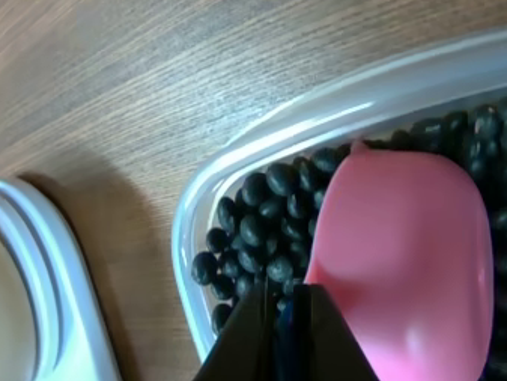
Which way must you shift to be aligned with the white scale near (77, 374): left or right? left
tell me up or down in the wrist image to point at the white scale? down
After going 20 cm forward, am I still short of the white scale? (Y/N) N
